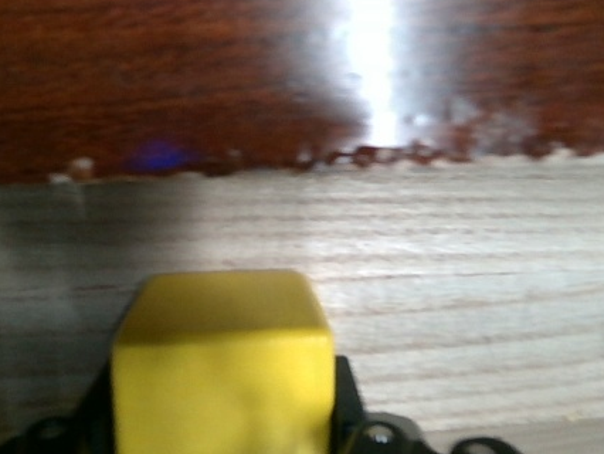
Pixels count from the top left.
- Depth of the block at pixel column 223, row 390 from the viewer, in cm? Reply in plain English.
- The estimated depth of the block at pixel column 223, row 390 from the camera is 12.5cm.
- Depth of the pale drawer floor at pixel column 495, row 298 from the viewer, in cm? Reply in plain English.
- The estimated depth of the pale drawer floor at pixel column 495, row 298 from the camera is 19.0cm.
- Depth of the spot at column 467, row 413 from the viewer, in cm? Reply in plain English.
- The estimated depth of the spot at column 467, row 413 from the camera is 19.7cm.
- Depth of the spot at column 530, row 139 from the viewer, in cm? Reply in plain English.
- The estimated depth of the spot at column 530, row 139 from the camera is 8.5cm.
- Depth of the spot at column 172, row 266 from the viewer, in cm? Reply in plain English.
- The estimated depth of the spot at column 172, row 266 from the camera is 16.9cm.
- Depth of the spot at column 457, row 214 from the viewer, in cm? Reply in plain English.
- The estimated depth of the spot at column 457, row 214 from the camera is 18.2cm.
